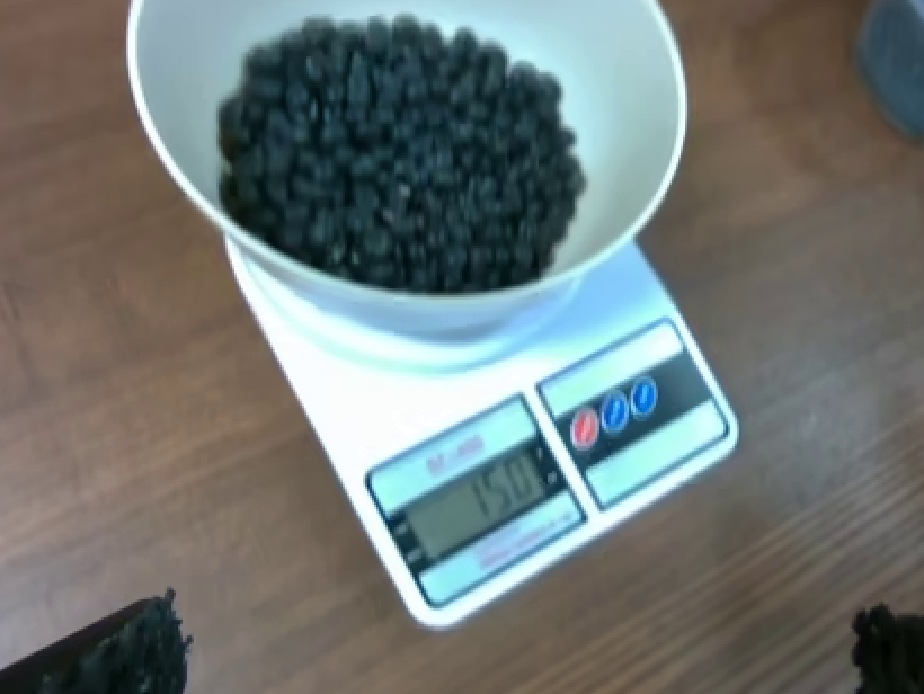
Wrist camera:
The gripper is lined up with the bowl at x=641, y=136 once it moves 3.5 cm to the right and 3.8 cm up.
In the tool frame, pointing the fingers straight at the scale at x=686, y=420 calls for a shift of 5.9 cm to the right and 7.1 cm down.
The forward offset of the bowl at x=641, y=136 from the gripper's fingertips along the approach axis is 19.7 cm.
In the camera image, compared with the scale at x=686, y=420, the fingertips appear lower.
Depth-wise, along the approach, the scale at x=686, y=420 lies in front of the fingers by 19.1 cm.
